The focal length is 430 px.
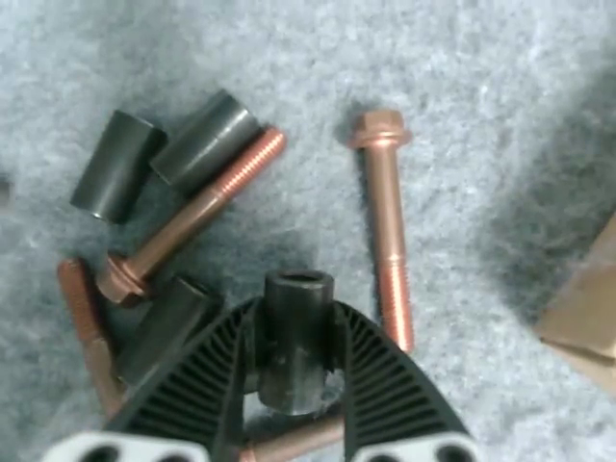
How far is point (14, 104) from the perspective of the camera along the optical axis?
0.153 metres

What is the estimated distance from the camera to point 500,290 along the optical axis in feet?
0.442

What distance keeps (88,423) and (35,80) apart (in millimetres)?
118

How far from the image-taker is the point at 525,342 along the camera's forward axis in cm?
13.3

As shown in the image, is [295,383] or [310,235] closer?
[295,383]

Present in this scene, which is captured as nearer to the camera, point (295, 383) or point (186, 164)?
point (295, 383)

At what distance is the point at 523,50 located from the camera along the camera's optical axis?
0.470ft

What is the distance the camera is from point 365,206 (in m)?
0.141

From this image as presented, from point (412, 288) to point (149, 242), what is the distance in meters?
0.083

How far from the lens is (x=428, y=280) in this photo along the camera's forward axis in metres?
0.137

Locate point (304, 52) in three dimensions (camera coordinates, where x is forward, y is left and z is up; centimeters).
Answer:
(14.8, 0.5, 6.1)

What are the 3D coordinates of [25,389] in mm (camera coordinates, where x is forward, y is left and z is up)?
(141, 96, -51)

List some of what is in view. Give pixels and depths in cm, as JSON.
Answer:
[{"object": "lone bolt", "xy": [385, 227], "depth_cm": 13.2}, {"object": "dark sleeve", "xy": [298, 286], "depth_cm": 11.0}, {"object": "long bolt", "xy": [192, 218], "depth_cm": 13.5}]

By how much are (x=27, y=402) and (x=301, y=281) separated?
103 millimetres

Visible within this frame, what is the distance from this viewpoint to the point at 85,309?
13.7 cm

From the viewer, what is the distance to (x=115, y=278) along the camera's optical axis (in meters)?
0.129

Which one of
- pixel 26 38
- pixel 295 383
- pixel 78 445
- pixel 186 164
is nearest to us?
pixel 78 445

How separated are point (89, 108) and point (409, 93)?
0.110m
